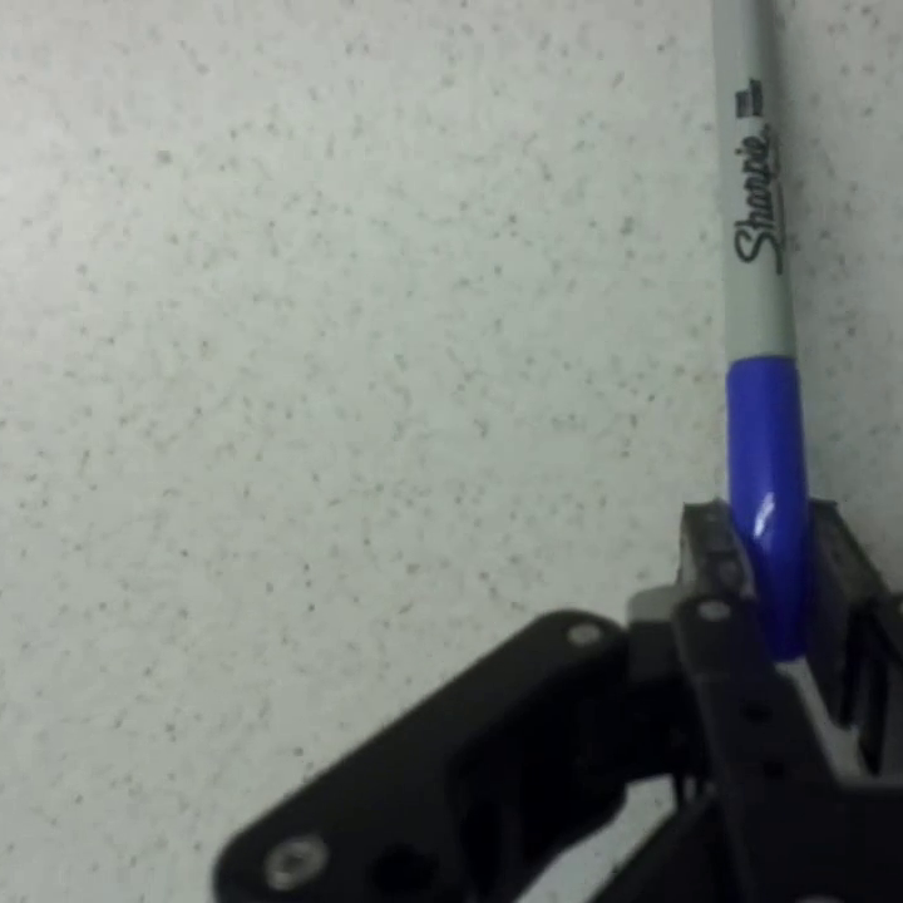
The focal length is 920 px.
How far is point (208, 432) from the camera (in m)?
0.203
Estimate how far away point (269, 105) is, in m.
0.197
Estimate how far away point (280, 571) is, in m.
0.204
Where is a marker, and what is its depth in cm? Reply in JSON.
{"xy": [760, 330], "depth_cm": 17.0}
